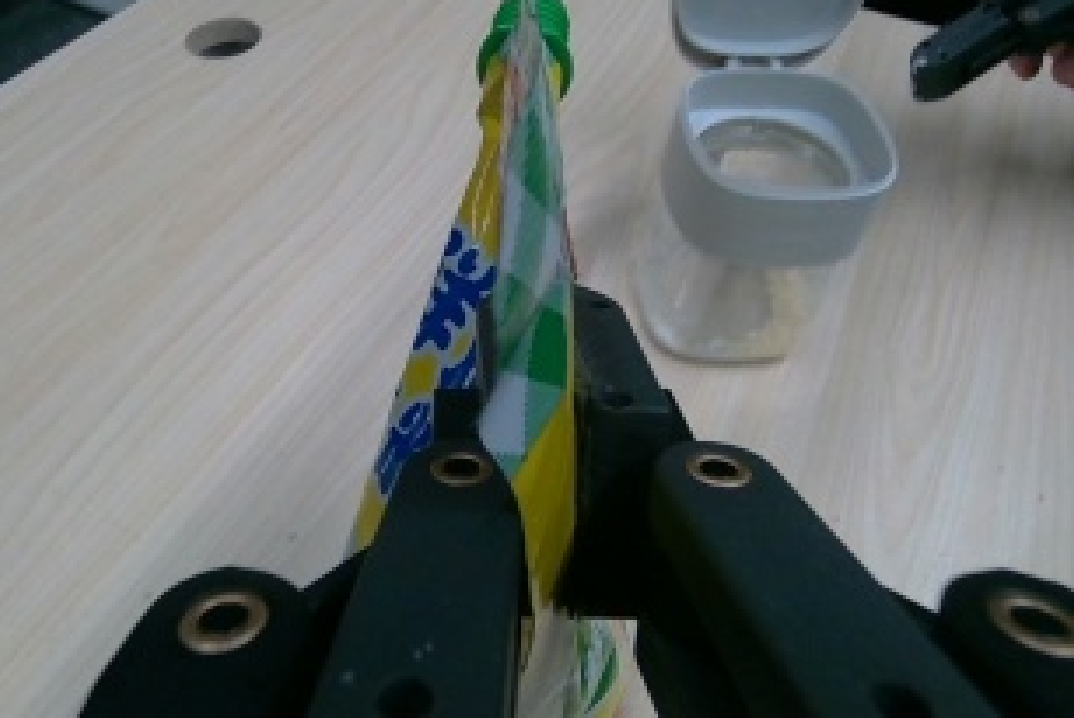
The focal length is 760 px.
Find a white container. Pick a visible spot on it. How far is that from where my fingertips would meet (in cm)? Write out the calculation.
Where the fingertips would meet: at (540, 348), depth: about 11.4 cm
White container: at (781, 155), depth: about 31.4 cm
Ahead = object depth - fingertip depth = 31.4 - 11.4 = 20.0 cm
Right of the fingertips: about 11.7 cm
Down from the fingertips: about -6.6 cm
Distance = sqrt(ahead^2 + right^2 + down^2) = sqrt(20.0^2 + 11.7^2 + (-6.6)^2) = 24.1 cm
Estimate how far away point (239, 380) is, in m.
0.329
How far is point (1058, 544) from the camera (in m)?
0.286
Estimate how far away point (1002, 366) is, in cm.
33.8
